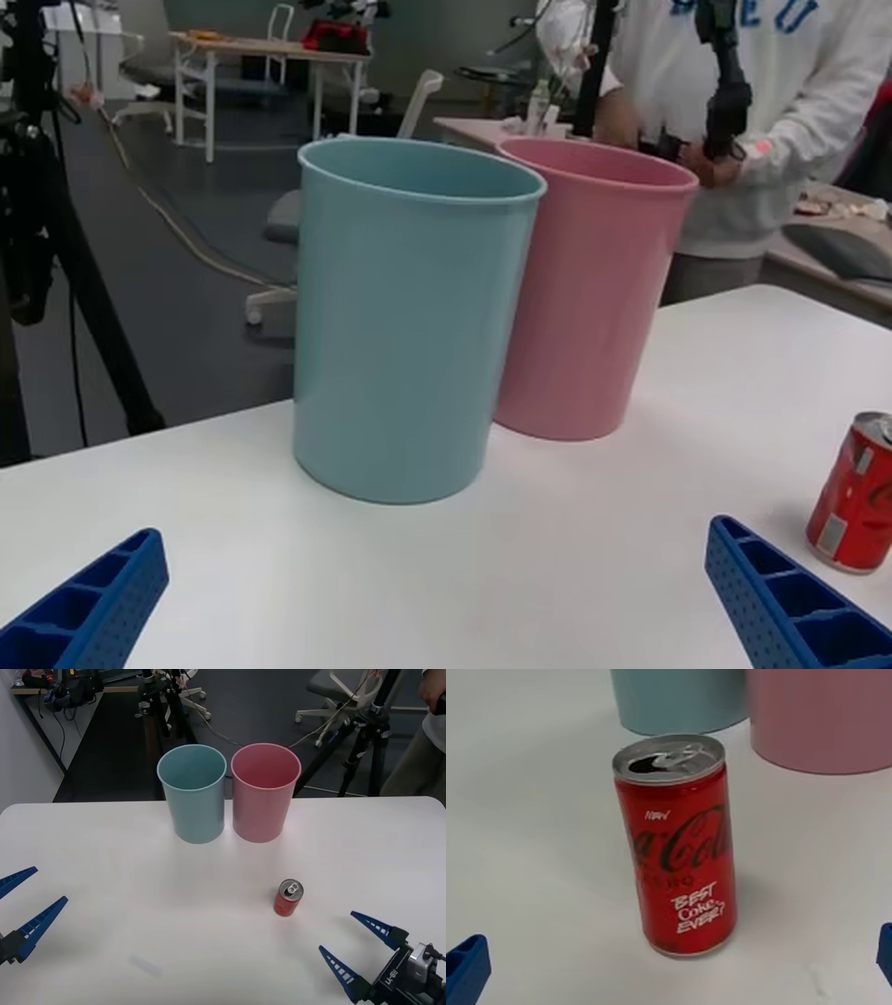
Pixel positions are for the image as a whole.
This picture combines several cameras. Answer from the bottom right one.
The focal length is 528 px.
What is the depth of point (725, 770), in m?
0.238
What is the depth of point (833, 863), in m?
0.325
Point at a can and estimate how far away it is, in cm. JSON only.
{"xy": [674, 846], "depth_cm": 23.3}
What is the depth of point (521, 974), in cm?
27.2
